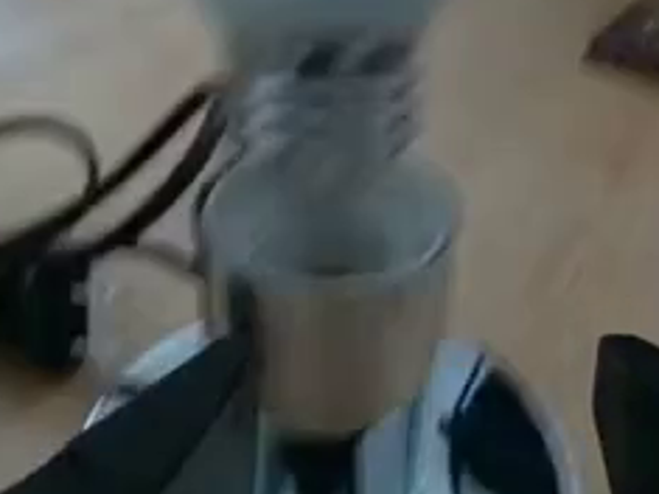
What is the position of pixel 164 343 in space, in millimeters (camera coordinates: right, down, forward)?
(-43, 25, 237)

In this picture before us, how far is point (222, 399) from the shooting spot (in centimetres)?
8.7

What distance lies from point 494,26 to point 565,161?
11.4 cm

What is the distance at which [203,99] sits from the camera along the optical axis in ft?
1.12

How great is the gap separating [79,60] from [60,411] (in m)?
0.19

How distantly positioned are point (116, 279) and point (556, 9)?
0.841ft

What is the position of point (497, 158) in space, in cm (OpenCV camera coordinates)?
(5.8, -3.0, 31.1)

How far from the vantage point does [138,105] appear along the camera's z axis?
0.34m

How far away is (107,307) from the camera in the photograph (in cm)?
25.4

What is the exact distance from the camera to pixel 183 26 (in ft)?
1.31

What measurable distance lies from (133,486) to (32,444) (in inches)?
6.25

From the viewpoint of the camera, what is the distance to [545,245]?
0.888ft

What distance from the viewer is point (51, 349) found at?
0.23 m

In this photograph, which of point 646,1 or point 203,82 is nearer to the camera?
point 203,82

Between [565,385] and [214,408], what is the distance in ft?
0.52

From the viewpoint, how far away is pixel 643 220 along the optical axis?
0.28 m

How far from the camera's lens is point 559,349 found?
0.24m

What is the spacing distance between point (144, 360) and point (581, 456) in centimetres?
11.0

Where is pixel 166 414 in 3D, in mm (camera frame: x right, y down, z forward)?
(-15, 15, 84)
